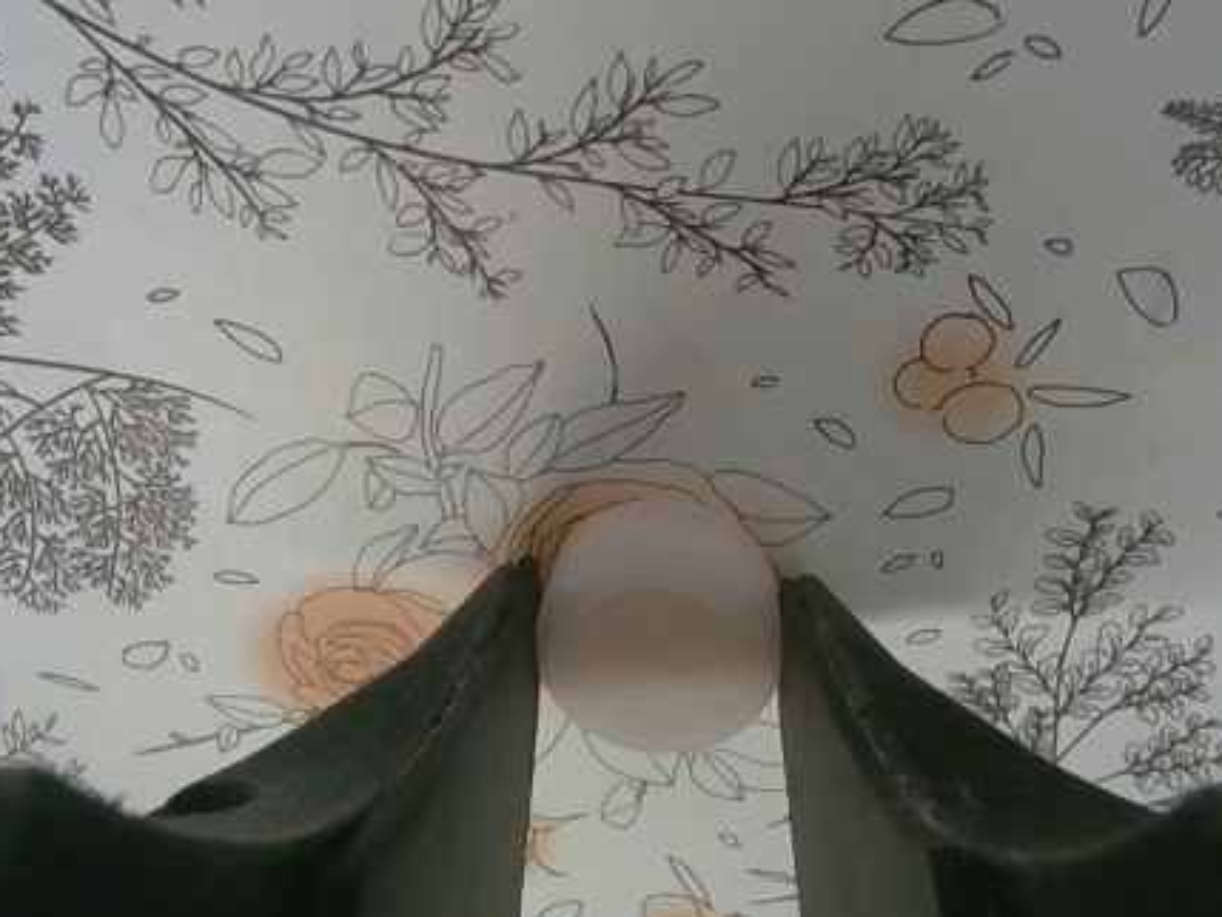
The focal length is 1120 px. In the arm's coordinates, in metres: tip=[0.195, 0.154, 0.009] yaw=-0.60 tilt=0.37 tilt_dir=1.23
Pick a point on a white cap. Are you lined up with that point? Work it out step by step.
White cap: pixel (659, 633)
Where the gripper would land: (661, 595)
Offset right in the image ≈ 0.001 m
Offset up in the image ≈ 0.003 m
Image right, in the arm's axes = (cos(yaw), sin(yaw)) = (cos(-0.60), sin(-0.60)) = (0.825, -0.565)
Image up, in the arm's axes = (-sin(yaw), cos(yaw)) = (0.565, 0.825)
Move = offset right × image right + offset up × image up = 0.001 × (0.825, -0.565) + 0.003 × (0.565, 0.825) = (0.003, 0.002) m
New position = tip + move = (0.195, 0.154) + (0.003, 0.002) = (0.198, 0.156) m
Distance to move = √(0.003² + 0.002²) = 0.004 m
Lined up (within 0.02 m)? 0.004 < 0.02, so yes
